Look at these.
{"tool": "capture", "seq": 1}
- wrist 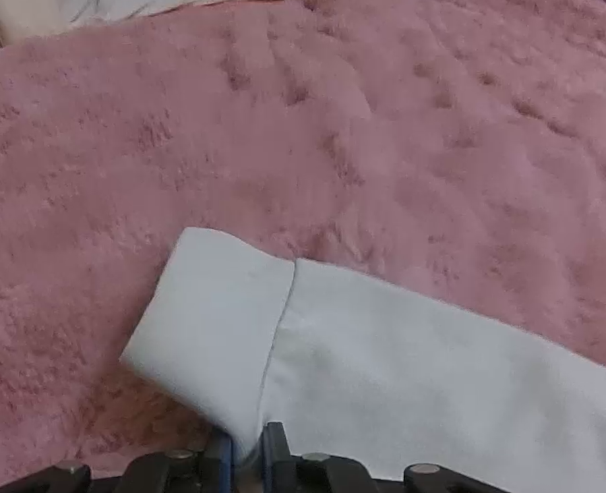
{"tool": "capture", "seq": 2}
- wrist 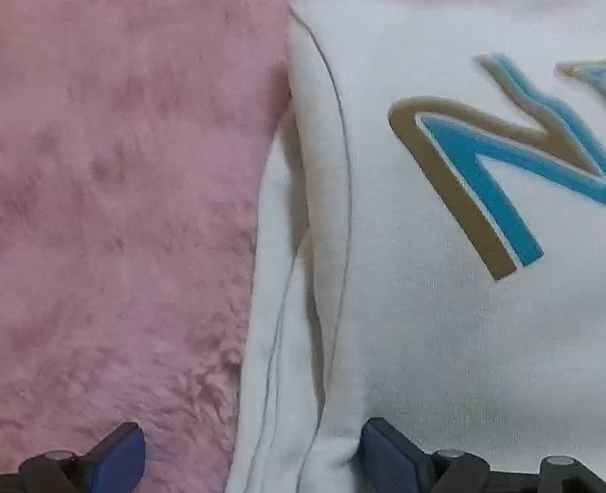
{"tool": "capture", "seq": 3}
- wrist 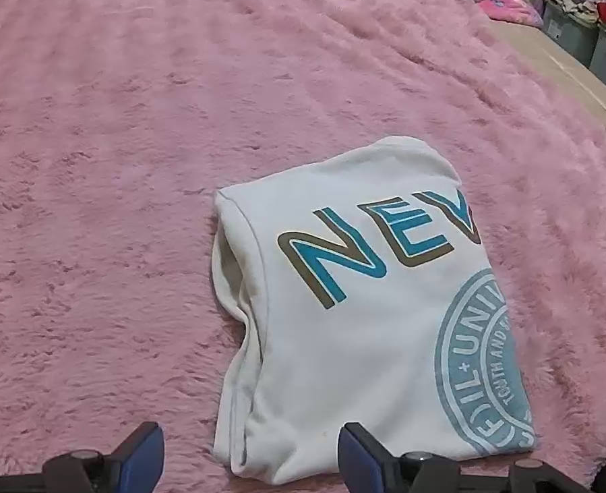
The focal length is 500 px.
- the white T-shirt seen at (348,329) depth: 39.8 centimeters
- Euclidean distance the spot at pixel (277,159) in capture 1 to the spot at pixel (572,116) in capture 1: 38.2 centimeters
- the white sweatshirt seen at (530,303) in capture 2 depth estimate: 14.4 centimeters
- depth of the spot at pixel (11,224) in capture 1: 22.3 centimeters
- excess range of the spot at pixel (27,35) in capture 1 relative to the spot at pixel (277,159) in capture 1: 24.8 centimeters
